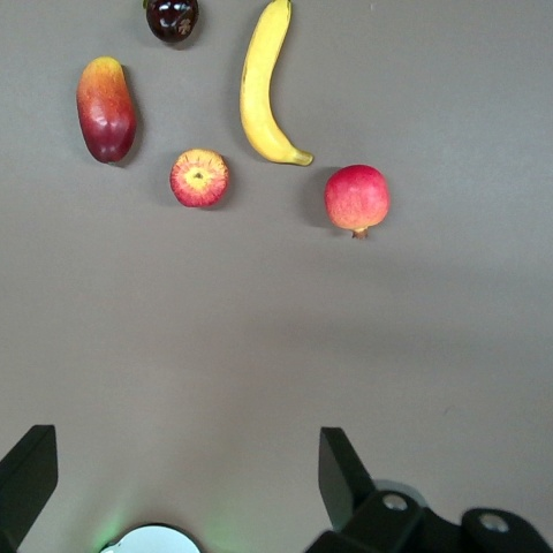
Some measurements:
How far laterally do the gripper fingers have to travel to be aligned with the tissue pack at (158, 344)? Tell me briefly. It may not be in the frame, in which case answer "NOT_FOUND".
NOT_FOUND
